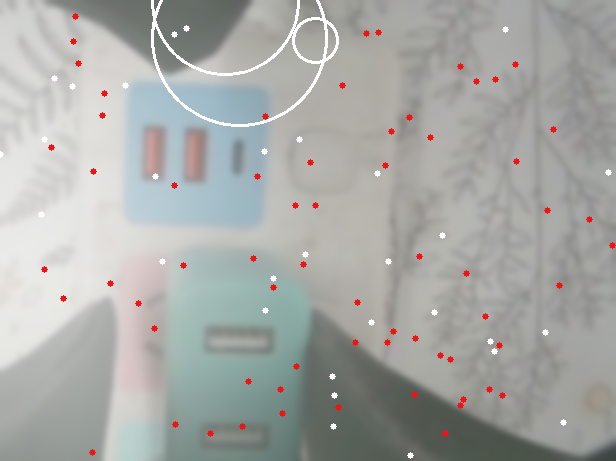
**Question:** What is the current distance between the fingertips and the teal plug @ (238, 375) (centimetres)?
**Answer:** 3.0 centimetres.

